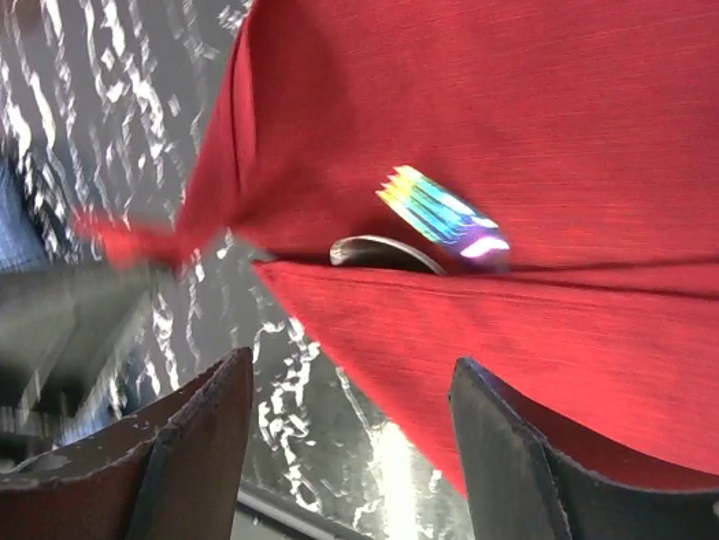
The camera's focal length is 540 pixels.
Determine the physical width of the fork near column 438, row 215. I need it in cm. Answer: 2.3 centimeters.
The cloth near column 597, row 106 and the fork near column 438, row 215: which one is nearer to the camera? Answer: The cloth.
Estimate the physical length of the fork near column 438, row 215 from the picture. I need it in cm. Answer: 6.5 centimeters.
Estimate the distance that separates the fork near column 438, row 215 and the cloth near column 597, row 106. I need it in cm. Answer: 7.7 centimeters.
